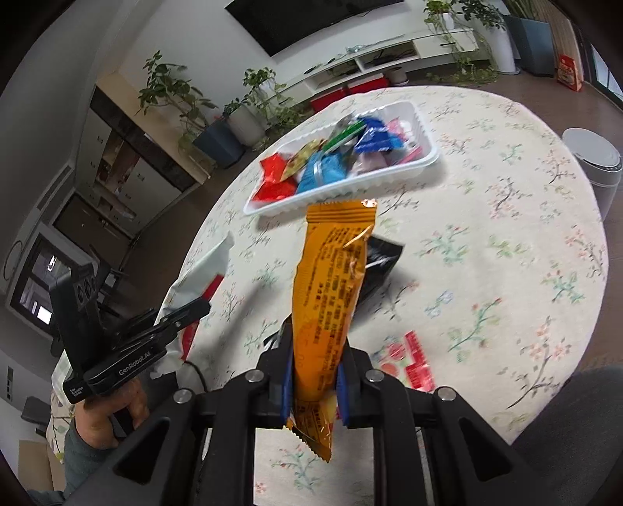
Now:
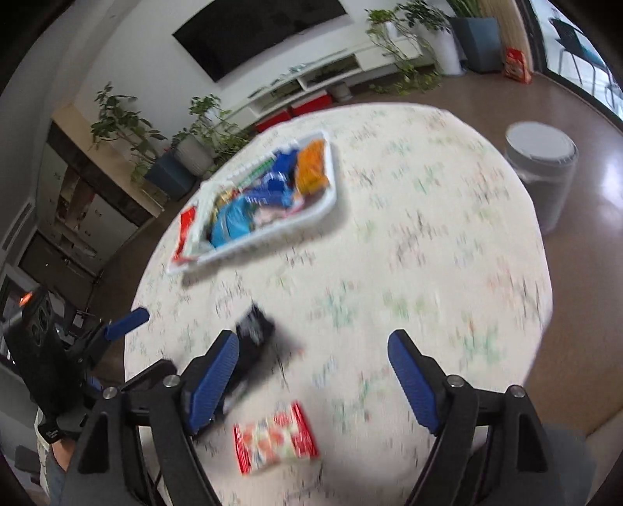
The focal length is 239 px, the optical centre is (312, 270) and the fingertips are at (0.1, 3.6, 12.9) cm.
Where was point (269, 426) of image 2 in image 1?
[382, 358]
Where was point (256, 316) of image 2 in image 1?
[372, 245]
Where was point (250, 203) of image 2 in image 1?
[347, 152]
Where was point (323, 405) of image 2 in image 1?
[438, 334]
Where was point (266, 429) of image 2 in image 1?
[376, 361]
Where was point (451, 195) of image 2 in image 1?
[531, 169]
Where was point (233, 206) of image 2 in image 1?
[326, 154]
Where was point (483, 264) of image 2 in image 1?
[561, 226]
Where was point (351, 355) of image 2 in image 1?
[464, 287]
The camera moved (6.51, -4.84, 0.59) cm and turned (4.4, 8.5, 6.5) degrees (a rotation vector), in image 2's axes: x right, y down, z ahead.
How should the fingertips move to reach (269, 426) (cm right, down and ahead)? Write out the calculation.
Same point in image 1: (382, 358)
Lens distortion: too large to triangulate
Estimated depth ≈ 15.4 cm
Right of the camera ≈ -3.3 cm
Down from the camera ≈ 12.1 cm
Offset = (right, down, depth) - fingertips = (-3.3, 12.1, 15.4) - (0.1, 3.6, 12.9) = (-3.4, 8.5, 2.5) cm
Is that point where the fingertips would close? no
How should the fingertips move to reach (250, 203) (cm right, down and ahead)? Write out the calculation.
Same point in image 1: (347, 152)
Lens distortion: too large to triangulate
Estimated depth ≈ 28.8 cm
Right of the camera ≈ -7.8 cm
Down from the camera ≈ -8.5 cm
Offset = (right, down, depth) - fingertips = (-7.8, -8.5, 28.8) - (0.1, 3.6, 12.9) = (-7.9, -12.1, 15.9) cm
Is that point where the fingertips would close? no
